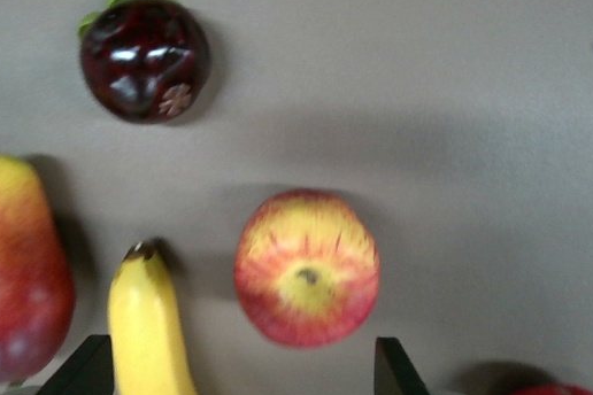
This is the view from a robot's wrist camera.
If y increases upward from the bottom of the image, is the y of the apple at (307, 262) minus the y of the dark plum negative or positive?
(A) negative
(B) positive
A
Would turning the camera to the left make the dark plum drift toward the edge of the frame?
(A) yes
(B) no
B
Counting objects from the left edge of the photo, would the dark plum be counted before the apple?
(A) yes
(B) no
A
